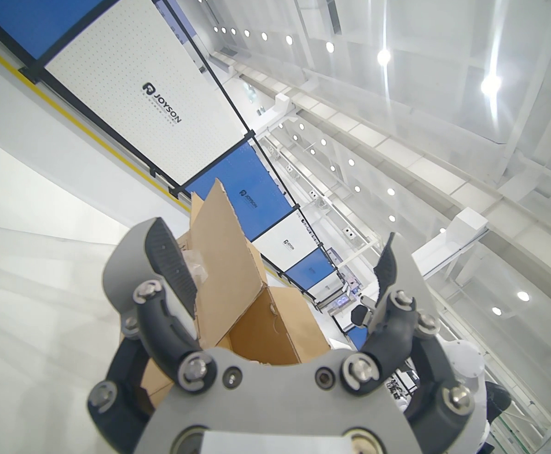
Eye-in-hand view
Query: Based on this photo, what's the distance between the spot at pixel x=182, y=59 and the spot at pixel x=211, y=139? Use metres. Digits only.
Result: 0.730
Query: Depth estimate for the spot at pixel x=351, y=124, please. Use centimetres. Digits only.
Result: 704.0
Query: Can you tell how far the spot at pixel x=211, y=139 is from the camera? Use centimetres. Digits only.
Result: 234.2
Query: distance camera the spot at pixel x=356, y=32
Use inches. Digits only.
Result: 201.4
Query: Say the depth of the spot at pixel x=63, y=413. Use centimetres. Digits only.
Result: 22.4
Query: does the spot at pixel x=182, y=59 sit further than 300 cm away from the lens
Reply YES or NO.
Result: NO
